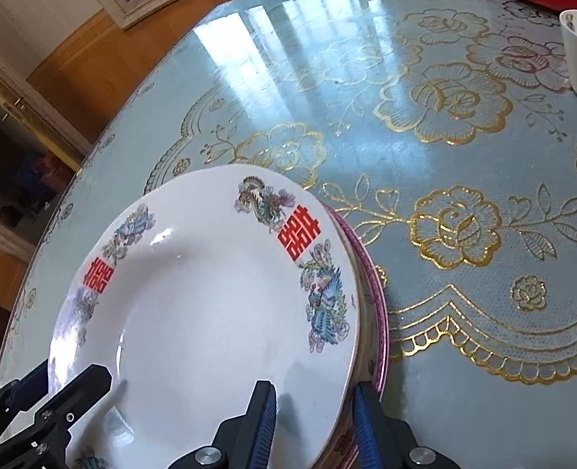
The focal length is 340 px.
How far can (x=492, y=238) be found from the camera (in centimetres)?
16.3

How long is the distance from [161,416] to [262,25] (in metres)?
0.533

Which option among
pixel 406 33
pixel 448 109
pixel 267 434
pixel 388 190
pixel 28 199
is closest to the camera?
pixel 267 434

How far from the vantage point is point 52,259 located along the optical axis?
0.345m

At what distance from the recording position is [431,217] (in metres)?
0.184

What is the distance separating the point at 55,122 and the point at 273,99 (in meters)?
2.563

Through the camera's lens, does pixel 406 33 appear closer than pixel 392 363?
No

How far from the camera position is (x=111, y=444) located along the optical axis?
0.150m

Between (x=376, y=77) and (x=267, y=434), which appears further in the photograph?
(x=376, y=77)

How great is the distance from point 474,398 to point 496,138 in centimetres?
17.1

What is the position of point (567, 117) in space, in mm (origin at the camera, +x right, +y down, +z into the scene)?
(207, -104, 185)

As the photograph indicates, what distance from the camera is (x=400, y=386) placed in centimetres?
14.2

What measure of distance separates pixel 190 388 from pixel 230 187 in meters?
0.109

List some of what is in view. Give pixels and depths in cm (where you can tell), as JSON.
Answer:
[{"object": "pink-rimmed plate", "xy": [378, 312]}, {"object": "white plate", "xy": [207, 312], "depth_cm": 17.6}]

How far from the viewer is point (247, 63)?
39.1cm

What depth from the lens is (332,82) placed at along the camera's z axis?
0.970ft

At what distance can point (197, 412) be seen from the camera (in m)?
0.149

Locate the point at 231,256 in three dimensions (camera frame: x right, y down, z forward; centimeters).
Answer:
(-3.0, 1.1, 18.1)
